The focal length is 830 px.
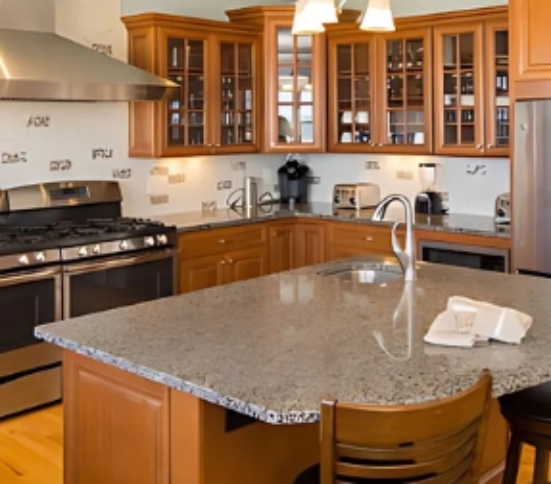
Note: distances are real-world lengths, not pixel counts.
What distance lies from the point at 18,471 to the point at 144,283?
1.58 metres

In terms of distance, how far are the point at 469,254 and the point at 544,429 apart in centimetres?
259

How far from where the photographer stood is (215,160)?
6.49m

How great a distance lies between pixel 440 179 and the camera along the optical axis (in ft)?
20.2

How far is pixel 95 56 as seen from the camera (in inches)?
195

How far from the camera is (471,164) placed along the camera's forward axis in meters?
5.96

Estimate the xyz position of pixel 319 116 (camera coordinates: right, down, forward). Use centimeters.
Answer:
(34, -96, 644)

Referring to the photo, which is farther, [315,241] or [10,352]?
[315,241]

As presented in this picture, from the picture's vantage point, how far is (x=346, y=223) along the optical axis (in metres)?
5.90

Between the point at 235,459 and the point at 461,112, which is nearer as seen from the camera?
the point at 235,459

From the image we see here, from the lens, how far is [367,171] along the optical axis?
21.8ft

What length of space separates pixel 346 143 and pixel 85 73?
2.34m

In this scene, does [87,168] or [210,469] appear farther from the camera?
[87,168]

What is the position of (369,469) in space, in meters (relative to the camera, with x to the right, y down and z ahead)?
(0.20, 0.49, 1.78)

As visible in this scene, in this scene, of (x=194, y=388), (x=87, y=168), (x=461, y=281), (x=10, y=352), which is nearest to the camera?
(x=194, y=388)

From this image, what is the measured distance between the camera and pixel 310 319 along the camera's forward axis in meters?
2.72

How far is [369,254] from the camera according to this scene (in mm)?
5796

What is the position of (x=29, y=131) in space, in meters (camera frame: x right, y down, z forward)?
(-1.53, -0.68, 5.25)

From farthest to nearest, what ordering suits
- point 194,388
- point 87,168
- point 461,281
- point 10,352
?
point 87,168 > point 10,352 > point 461,281 > point 194,388

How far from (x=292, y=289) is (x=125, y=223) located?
2433mm

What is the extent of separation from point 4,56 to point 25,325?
1.44m

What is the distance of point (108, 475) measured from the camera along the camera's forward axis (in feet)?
8.10

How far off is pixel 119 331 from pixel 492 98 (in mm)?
3675
